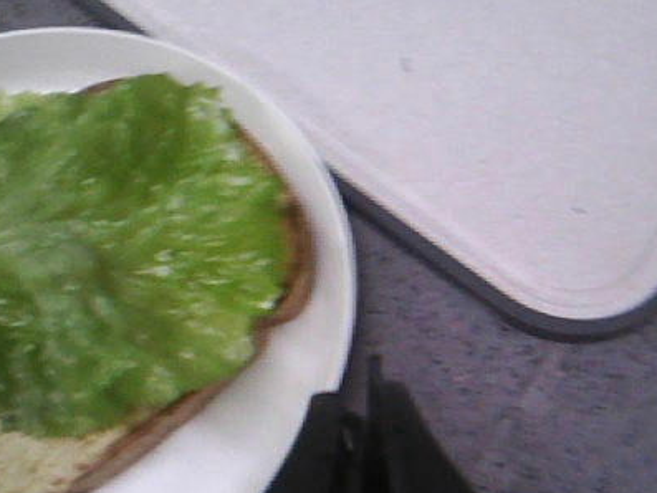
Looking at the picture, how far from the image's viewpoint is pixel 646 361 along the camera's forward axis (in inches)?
10.59

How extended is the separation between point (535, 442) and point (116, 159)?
0.507 feet

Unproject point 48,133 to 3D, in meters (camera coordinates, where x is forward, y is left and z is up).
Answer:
(0.249, 0.085, 0.034)

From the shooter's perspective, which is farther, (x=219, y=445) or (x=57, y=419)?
(x=219, y=445)

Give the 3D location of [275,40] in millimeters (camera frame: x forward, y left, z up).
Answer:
(303, 20, 77)

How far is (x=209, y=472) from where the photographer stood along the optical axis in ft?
0.786

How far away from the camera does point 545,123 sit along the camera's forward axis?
0.974 feet

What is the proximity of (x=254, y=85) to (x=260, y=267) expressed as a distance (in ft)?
0.305

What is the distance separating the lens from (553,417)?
0.850 feet

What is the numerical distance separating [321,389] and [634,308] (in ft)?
0.358

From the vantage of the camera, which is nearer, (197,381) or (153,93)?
(197,381)

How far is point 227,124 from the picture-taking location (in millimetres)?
255

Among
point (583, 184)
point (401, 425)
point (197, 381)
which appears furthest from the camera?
point (583, 184)

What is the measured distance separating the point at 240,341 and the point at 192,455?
0.147 feet

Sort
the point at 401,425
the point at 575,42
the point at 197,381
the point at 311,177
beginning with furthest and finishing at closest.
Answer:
the point at 575,42
the point at 311,177
the point at 197,381
the point at 401,425

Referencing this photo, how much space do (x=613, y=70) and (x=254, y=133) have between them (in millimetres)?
142

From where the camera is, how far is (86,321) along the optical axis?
0.681 feet

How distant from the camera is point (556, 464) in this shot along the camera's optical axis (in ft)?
0.831

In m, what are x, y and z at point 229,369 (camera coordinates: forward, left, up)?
(0.217, 0.026, -0.033)

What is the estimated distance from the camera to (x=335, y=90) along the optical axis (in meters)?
0.296

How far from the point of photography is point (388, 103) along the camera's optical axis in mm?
295

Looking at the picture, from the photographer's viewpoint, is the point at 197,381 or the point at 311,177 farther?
the point at 311,177

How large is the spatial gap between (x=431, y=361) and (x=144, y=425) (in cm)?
9.2
